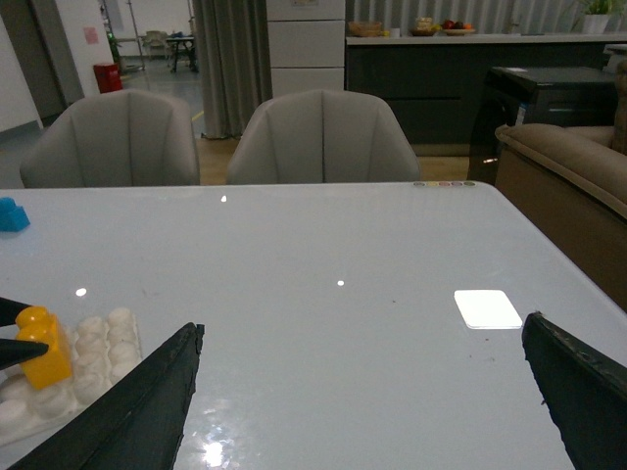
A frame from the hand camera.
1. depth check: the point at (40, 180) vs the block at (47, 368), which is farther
The point at (40, 180)
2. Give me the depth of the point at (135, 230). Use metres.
Around 0.717 m
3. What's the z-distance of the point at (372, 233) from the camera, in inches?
Around 27.4 in
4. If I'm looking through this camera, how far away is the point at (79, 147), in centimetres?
Around 97.3 cm
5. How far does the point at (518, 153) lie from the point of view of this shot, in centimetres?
Around 157.3 cm
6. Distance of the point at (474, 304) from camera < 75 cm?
Yep
